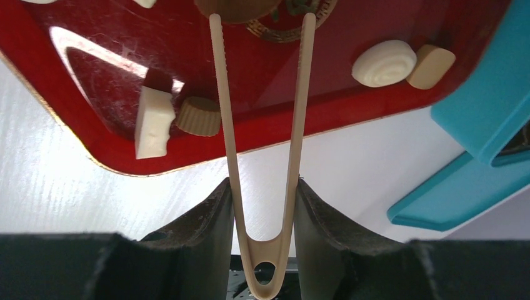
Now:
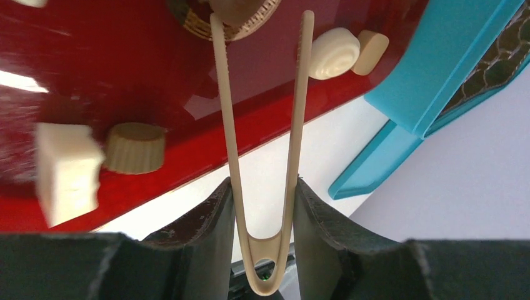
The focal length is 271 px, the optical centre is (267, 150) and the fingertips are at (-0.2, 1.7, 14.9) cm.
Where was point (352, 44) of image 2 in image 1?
[406, 56]
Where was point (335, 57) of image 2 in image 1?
[385, 66]
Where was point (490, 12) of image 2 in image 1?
out of view
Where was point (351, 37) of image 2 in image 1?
[407, 49]
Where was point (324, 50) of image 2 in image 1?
[375, 58]
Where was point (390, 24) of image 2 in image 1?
[460, 42]
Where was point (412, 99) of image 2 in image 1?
[479, 122]
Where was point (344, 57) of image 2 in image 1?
[395, 66]
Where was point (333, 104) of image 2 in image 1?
[383, 112]
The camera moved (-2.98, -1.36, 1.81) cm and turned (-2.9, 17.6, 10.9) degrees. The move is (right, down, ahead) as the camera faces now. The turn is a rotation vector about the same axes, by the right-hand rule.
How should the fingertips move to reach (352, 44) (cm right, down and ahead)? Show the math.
In image 1: (406, 56)
Lens distortion: small
Without the rotation = (406, 56) rotated by (2.9, -17.6, -10.9) degrees = (295, 34)
Parallax in x = 295 - 352 = -57 px
Pixels from centre = 295 - 267 = 28 px
Depth = (focal length · move right - pixels from centre · move ahead) / parallax = (271 · (-2.98) - 28 · 1.81) / (-57) = (-807.58 - 50.68) / (-57) = -858.26 / (-57) = 15.1 cm
Right of the camera = (x - centre x) · depth / focal length = (352 - 267) · 15.1 / 271 = 4.7 cm
Down from the camera = (y - centre y) · depth / focal length = (44 - 150) · 15.1 / 271 = -5.9 cm
From the fingertips = (right, down, depth) - fingertips = (4.7, -5.9, 15.1) - (-0.2, 1.7, 14.9) = (4.9, -7.6, 0.2) cm
Would the fingertips close on that exact spot? no
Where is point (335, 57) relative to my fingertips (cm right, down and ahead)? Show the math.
In image 1: (385, 66)
Lens distortion: small
Without the rotation = (385, 66) rotated by (2.9, -17.6, -10.9) degrees = (279, 45)
Parallax in x = 279 - 335 = -56 px
Pixels from centre = 279 - 267 = 12 px
Depth = (focal length · move right - pixels from centre · move ahead) / parallax = (271 · (-2.98) - 12 · 1.81) / (-56) = (-807.58 - 21.72) / (-56) = -829.3 / (-56) = 14.8 cm
Right of the camera = (x - centre x) · depth / focal length = (335 - 267) · 14.8 / 271 = 3.7 cm
Down from the camera = (y - centre y) · depth / focal length = (57 - 150) · 14.8 / 271 = -5.1 cm
From the fingertips = (right, down, depth) - fingertips = (3.7, -5.1, 14.8) - (-0.2, 1.7, 14.9) = (3.9, -6.8, -0.1) cm
Would the fingertips close on that exact spot? no
